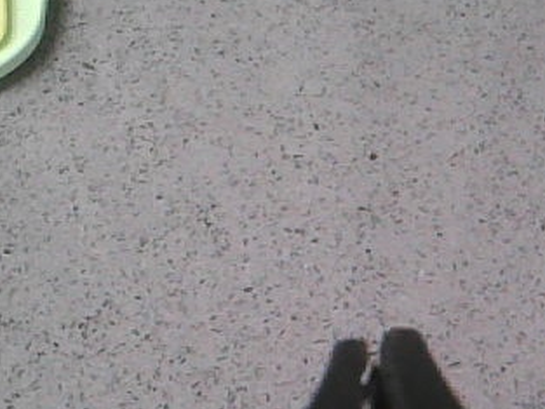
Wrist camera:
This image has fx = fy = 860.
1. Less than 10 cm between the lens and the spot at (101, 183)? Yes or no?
No.
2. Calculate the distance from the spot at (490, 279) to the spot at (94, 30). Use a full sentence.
In the real scene, the spot at (490, 279) and the spot at (94, 30) are separated by 19.8 cm, point to point.
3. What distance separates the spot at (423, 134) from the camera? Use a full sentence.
In camera coordinates, the spot at (423, 134) has a depth of 33.5 cm.
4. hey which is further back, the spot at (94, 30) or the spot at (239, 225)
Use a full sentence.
Of the two, the spot at (94, 30) and the spot at (239, 225), the farther is the spot at (94, 30).
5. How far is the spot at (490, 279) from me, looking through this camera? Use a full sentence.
The spot at (490, 279) appears at a camera distance of 30.0 cm.
